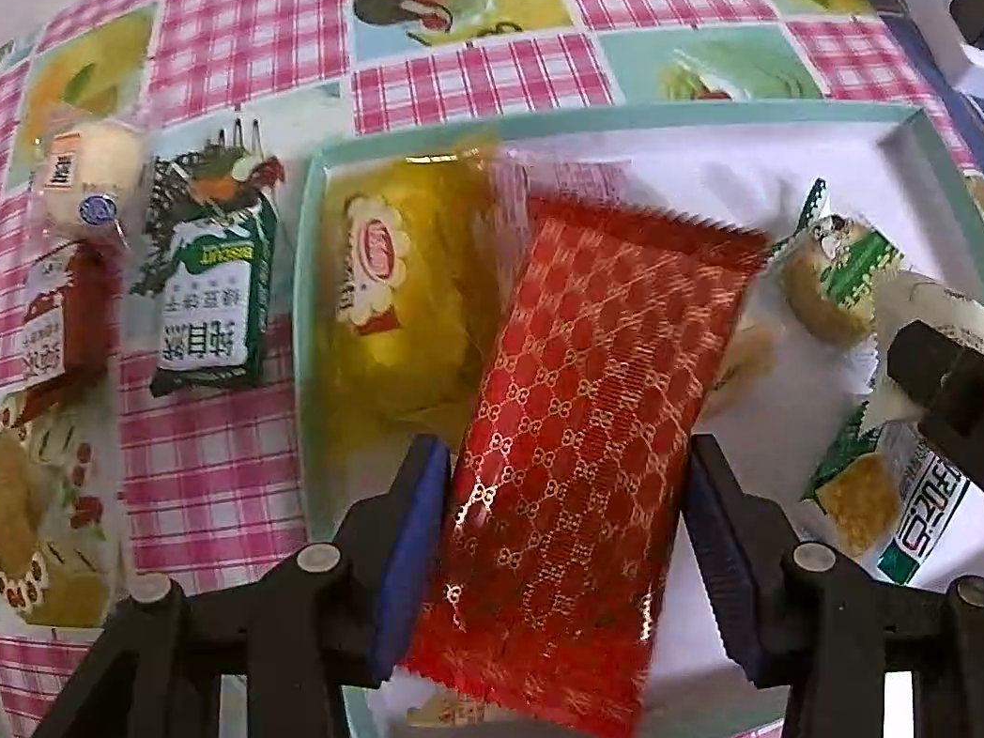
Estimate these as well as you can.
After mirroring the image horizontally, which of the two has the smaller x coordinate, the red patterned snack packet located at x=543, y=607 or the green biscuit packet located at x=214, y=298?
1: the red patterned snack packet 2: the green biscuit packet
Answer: 1: the red patterned snack packet
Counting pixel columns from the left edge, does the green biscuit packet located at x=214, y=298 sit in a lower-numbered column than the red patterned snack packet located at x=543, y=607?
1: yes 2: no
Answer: 1: yes
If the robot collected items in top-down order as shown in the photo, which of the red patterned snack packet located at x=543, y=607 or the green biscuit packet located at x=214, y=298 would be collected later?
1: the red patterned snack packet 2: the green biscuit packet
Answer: 1: the red patterned snack packet
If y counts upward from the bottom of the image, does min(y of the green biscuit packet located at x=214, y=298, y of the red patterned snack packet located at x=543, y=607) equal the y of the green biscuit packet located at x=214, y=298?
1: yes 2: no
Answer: 2: no
